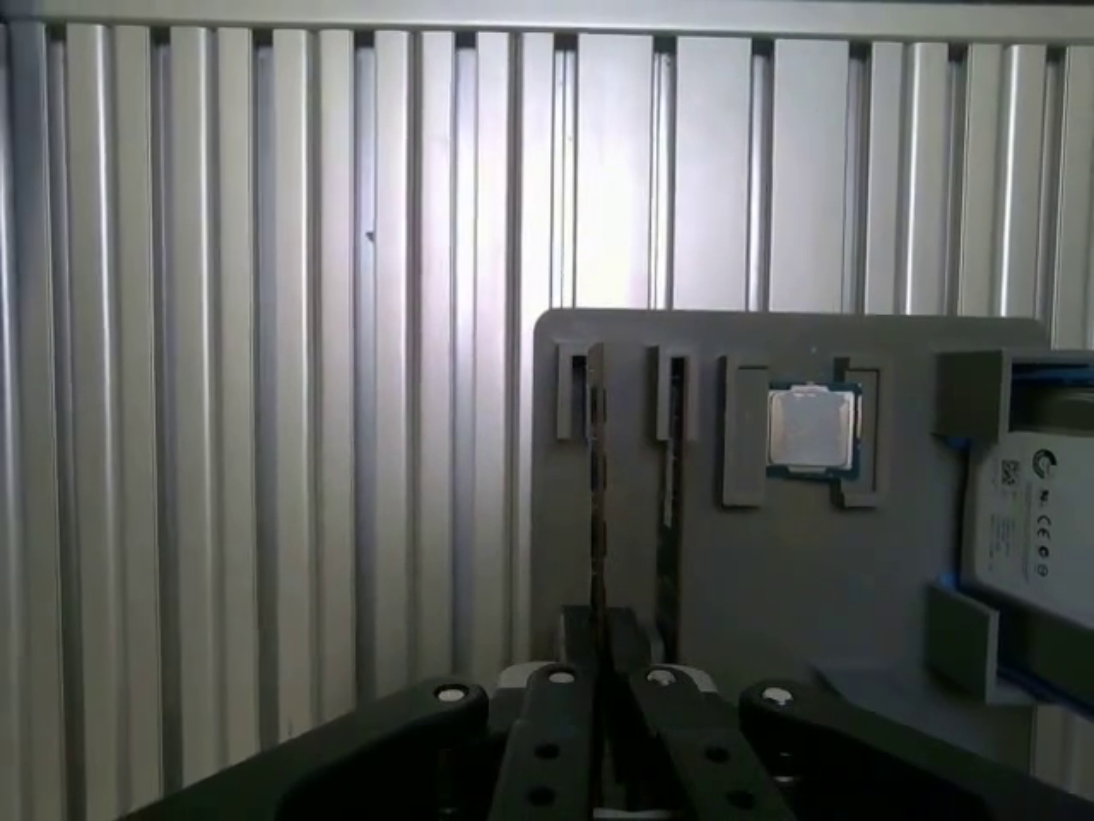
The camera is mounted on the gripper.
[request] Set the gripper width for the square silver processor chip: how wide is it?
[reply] Just about 3.2 centimeters.
